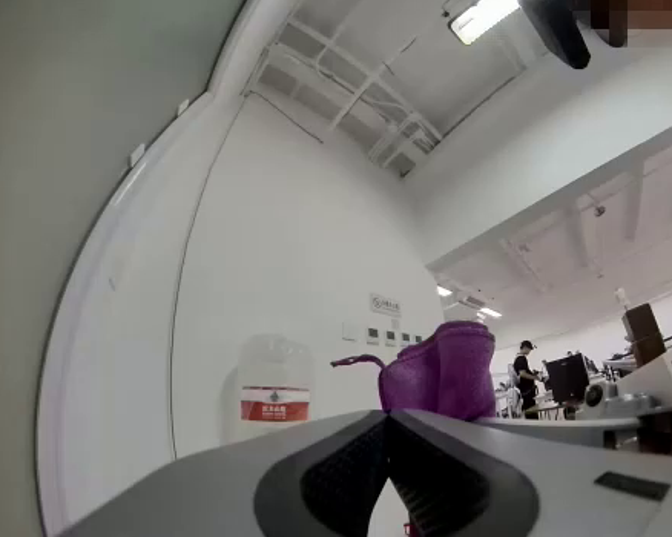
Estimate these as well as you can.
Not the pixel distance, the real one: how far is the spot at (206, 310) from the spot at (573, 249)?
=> 5420 millimetres.
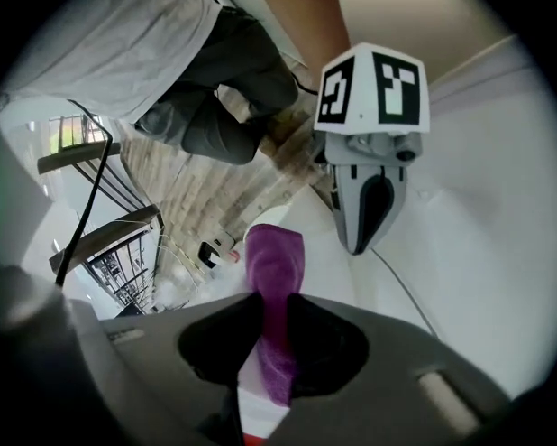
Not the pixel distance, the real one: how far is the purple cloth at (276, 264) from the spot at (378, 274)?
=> 340 millimetres.
